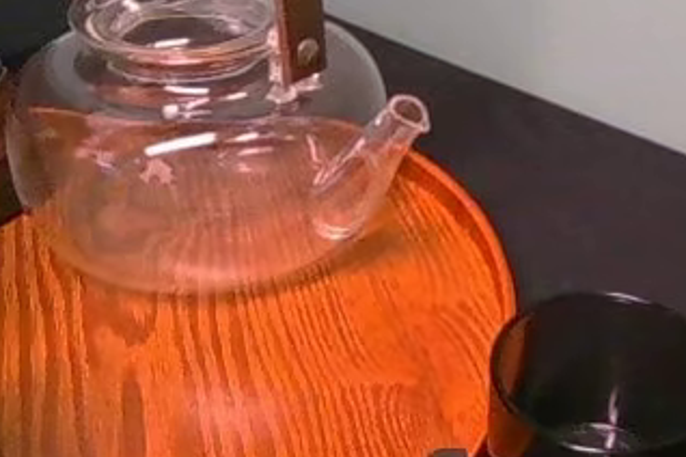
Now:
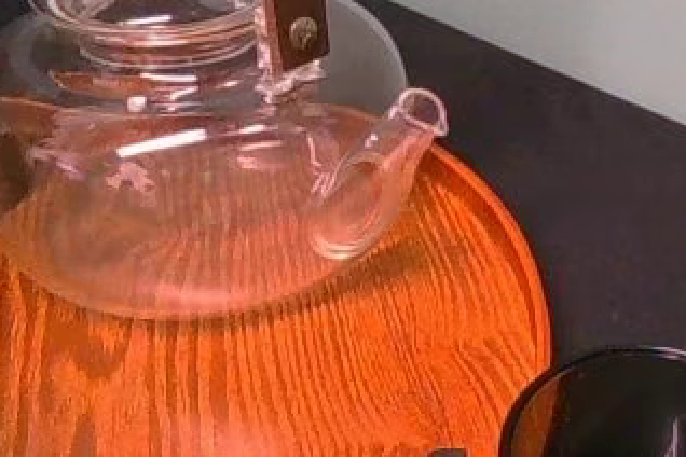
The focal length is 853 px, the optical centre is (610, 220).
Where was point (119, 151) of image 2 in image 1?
[147, 151]
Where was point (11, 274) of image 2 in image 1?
[44, 262]
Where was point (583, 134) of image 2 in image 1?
[532, 137]
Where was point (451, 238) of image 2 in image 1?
[424, 224]
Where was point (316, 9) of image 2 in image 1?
[317, 32]
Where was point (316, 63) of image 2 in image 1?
[315, 77]
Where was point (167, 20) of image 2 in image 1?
[185, 42]
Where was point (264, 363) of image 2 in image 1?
[274, 326]
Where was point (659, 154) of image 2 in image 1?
[598, 152]
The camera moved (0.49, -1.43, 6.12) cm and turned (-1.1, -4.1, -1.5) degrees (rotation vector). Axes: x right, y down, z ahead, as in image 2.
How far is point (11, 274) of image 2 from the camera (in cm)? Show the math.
In image 1: (44, 262)
Lens distortion: too large to triangulate
Depth ≈ 29.2 cm
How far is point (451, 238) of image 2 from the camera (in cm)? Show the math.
In image 1: (424, 224)
Lens distortion: small
With the camera's turn undone = (424, 224) rotated by (1.1, 4.1, 1.5) degrees = (487, 204)
Disparity in x = 487 - 451 = 36 px
Pixels from centre = 487 - 610 = -123 px
Depth = (focal length · move right - pixels from centre · move ahead) / disparity = (853 · 0.49 - (-123) · 6.12) / 36 = (417.97 - (-752.76)) / 36 = 1170.73 / 36 = 32.5 cm
